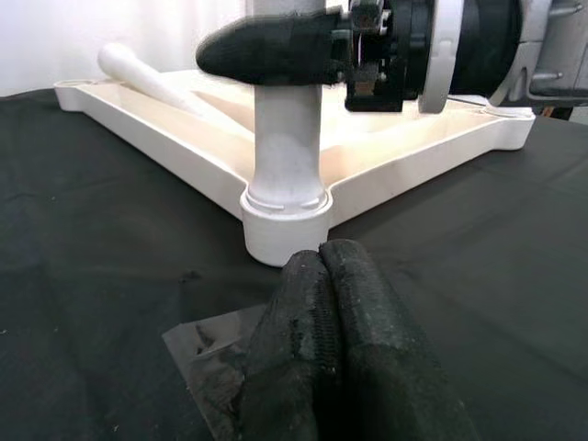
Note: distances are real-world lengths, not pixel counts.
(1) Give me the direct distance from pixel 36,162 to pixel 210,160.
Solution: 22.0 centimetres
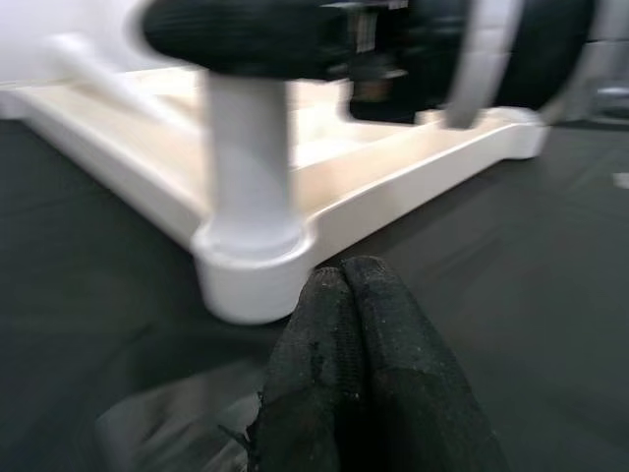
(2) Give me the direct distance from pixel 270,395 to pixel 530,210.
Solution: 31.2 centimetres
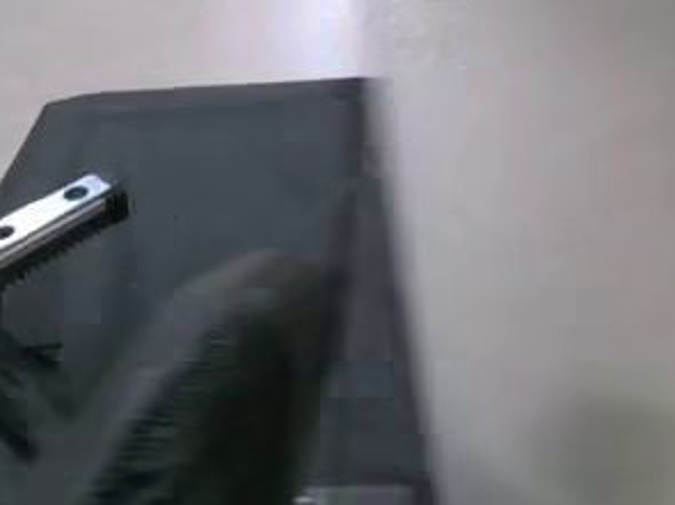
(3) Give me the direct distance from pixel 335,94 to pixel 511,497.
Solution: 37.1 centimetres
